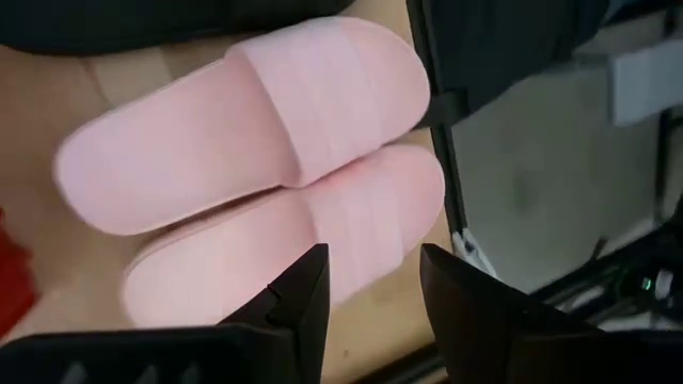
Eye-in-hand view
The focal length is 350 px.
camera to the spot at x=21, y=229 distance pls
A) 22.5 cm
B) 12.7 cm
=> A)
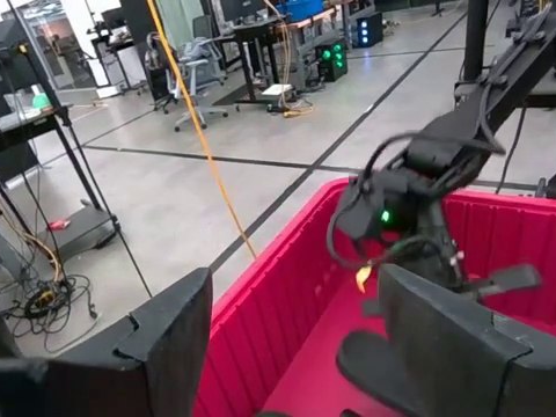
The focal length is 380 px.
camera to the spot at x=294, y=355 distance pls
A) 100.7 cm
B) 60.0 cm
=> B)
